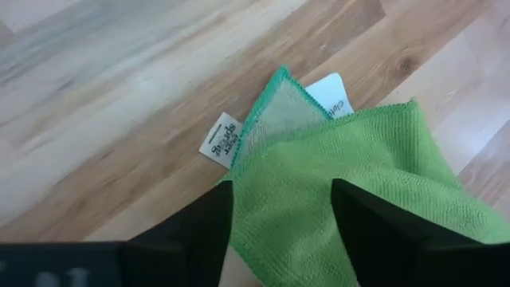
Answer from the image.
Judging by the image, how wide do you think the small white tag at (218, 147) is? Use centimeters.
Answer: 1.6 centimeters
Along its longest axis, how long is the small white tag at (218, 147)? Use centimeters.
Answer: 2.3 centimeters
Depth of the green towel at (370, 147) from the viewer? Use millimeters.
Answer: 152 millimeters
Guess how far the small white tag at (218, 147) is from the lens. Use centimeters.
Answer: 13.4 centimeters
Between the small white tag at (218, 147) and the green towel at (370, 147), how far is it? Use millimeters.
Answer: 89 millimeters
